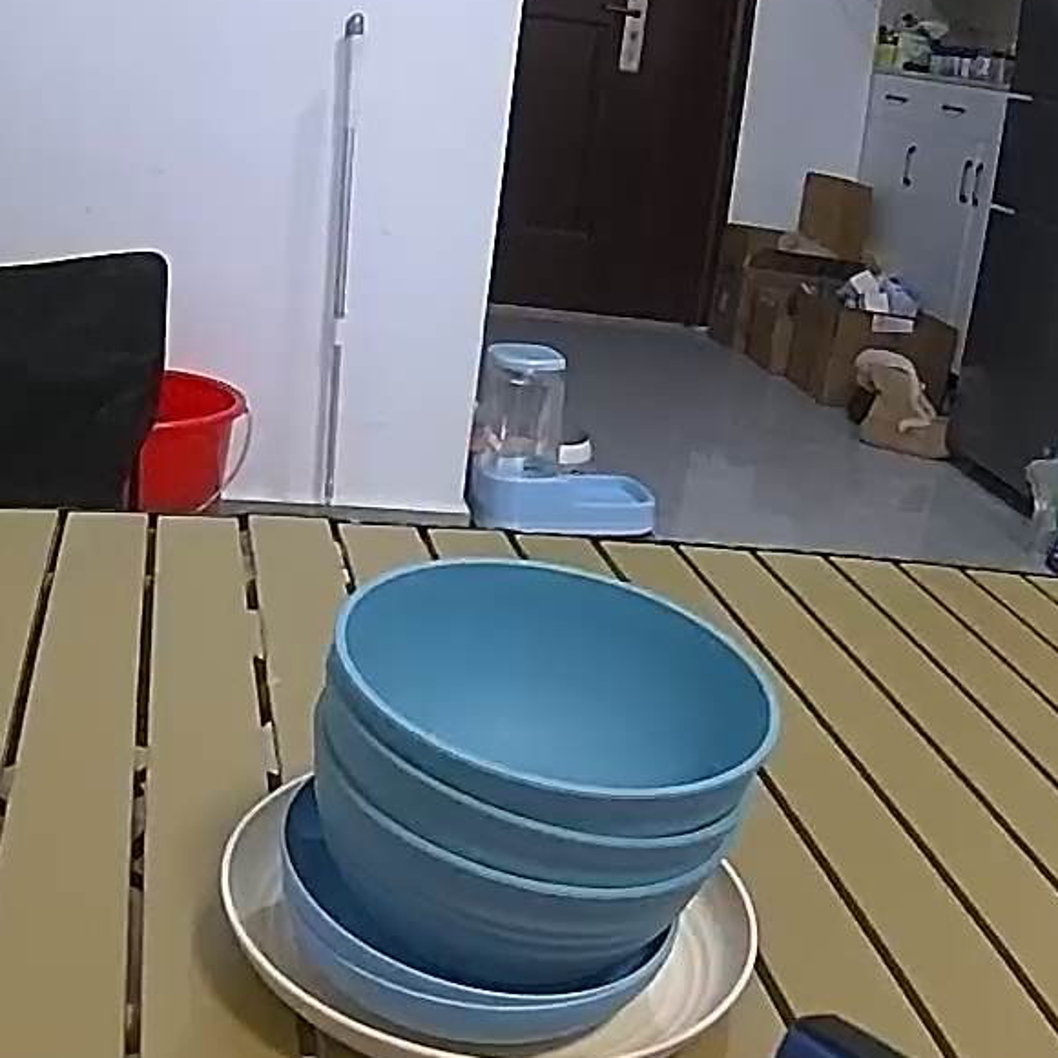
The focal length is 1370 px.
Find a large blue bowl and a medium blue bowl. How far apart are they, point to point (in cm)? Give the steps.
Large blue bowl: at (546, 690), depth ~ 50.2 cm
Medium blue bowl: at (495, 929), depth ~ 41.8 cm
Offset in the image plane ~ 8.0 cm
Depth offset = 50.2 - 41.8 = 8.4 cm
Total distance = sqrt(offset in the image plane**2 + depth offset**2) = sqrt(8.0**2 + 8.4**2) = 11.6 cm
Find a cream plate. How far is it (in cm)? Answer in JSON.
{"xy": [708, 962], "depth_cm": 47.7}
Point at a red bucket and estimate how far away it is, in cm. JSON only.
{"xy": [190, 451], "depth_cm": 179.4}
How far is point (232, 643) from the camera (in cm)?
72.6
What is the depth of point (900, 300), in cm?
369.7
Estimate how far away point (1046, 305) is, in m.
2.74
